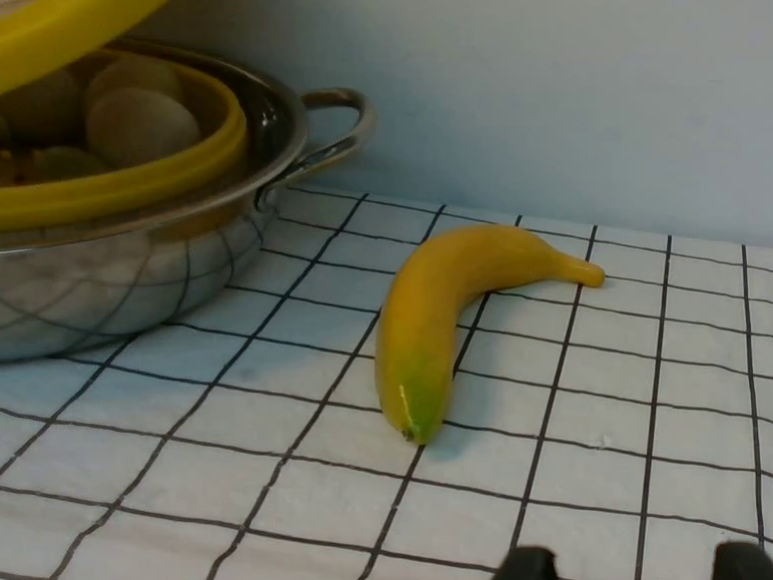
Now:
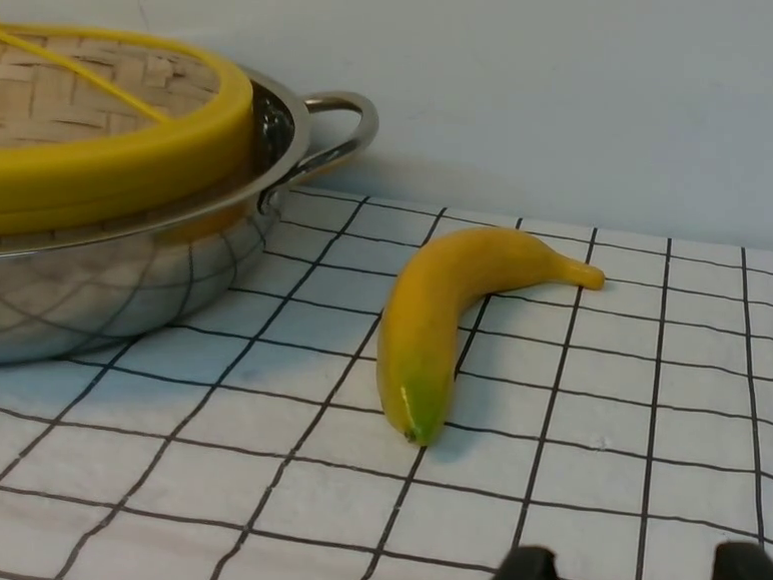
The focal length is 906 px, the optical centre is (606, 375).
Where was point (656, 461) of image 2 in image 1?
[655, 459]
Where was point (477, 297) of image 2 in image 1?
[476, 294]
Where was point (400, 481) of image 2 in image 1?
[398, 480]
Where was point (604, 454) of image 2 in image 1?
[603, 452]
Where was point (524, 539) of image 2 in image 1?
[523, 538]
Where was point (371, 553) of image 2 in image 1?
[369, 552]
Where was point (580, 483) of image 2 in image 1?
[579, 482]
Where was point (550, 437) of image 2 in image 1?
[549, 435]
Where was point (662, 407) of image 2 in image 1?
[662, 405]
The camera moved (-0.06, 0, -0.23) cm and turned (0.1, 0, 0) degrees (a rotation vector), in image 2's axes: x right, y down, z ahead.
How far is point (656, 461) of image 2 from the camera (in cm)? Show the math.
Match in image 1: (655, 459)
Lens distortion: small
Corrected for the turn = (655, 459) rotated by (-0.1, 0, 0) degrees = (655, 461)
Parallax in x = 655 - 656 = -1 px, too small to triangulate
Depth ≈ 39.8 cm
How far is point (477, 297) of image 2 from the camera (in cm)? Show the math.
Match in image 1: (476, 294)
Lens distortion: small
Corrected for the turn = (476, 294) rotated by (-0.1, 0, 0) degrees = (476, 296)
Parallax in x = 476 - 477 = -1 px, too small to triangulate
Depth ≈ 47.8 cm
